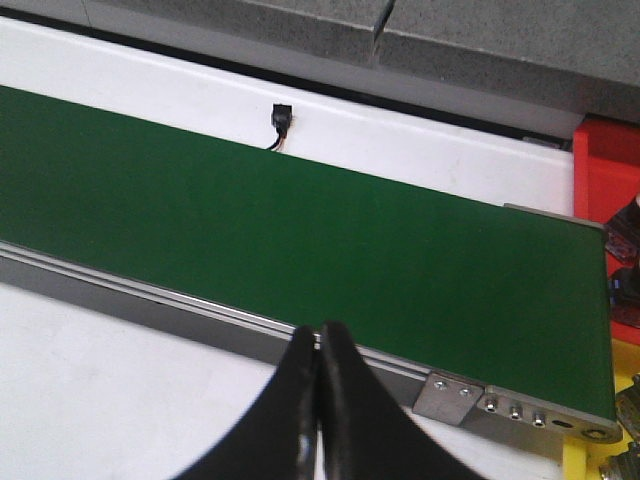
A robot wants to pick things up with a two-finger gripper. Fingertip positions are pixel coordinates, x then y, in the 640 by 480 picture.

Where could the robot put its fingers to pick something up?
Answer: [[264, 111], [297, 130]]

